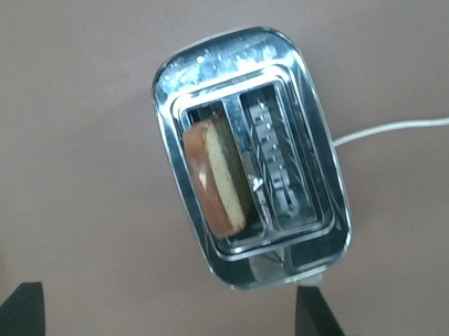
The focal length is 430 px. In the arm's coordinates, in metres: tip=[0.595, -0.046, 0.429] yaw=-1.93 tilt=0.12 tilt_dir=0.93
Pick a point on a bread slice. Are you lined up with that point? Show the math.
Bread slice: at (213, 160)
Spot straight below the gripper: (216, 189)
Offset right in the image: about -0.002 m
Offset up in the image: about 0.023 m
Image right, in the arm's axes = (cos(yaw), sin(yaw)) = (cos(-1.93), sin(-1.93)) = (-0.352, -0.936)
Image up, in the arm's axes = (-sin(yaw), cos(yaw)) = (0.936, -0.352)
Move = offset right * image right + offset up * image up = -0.002 * (-0.352, -0.936) + 0.023 * (0.936, -0.352) = (0.022, -0.006) m
Goal = tip + move = (0.595, -0.046) + (0.022, -0.006) = (0.617, -0.052) m
Length of the move = sqrt(0.022^2 + (-0.006)^2) = 0.023 m
Lined up (within 0.02 m)? 0.023 >= 0.02, so no
